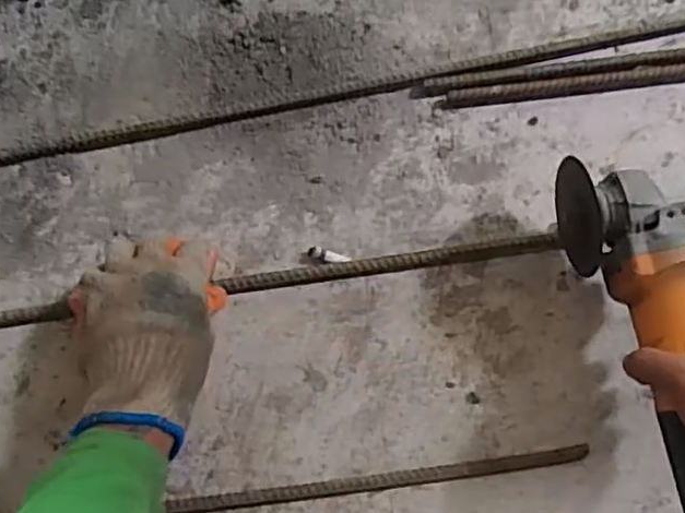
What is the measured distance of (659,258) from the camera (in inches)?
18.45

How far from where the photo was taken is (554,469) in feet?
1.782

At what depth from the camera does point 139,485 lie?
37.3 centimetres

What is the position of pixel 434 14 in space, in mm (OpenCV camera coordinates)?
(79, -209, 596)

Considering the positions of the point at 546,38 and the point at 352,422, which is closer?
the point at 352,422

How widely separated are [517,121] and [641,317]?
19.5 cm

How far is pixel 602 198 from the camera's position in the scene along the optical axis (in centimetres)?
50.0

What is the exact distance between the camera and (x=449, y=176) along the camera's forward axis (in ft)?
1.897

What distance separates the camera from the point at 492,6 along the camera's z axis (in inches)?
23.68

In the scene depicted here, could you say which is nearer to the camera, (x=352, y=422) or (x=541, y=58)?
(x=352, y=422)

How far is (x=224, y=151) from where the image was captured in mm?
568

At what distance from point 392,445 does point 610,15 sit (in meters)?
0.413

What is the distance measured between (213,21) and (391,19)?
0.153m

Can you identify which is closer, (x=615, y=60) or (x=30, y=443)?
(x=30, y=443)

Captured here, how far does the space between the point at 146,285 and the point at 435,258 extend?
0.767ft

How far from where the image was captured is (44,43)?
1.879 ft

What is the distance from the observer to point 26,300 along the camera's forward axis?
0.543 m

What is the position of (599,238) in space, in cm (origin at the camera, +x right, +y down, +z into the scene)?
(18.2, -1.3, 49.2)

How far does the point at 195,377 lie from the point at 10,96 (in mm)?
295

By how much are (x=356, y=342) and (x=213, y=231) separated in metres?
0.147

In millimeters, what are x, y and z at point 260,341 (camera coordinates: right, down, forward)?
(-65, 68, 547)
